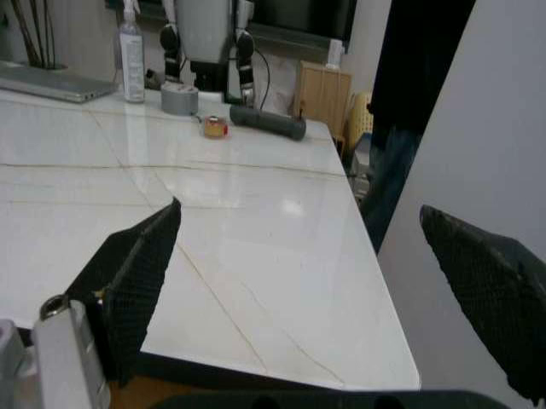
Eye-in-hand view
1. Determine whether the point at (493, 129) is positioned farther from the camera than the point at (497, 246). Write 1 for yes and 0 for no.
1
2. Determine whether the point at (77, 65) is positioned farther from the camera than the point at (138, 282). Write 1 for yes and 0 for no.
1
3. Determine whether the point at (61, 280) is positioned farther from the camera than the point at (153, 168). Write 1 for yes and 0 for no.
0
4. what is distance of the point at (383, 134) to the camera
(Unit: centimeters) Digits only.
89.7
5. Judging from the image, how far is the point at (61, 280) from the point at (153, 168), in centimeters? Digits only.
24.3
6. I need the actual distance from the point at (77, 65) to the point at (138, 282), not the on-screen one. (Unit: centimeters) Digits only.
317.7
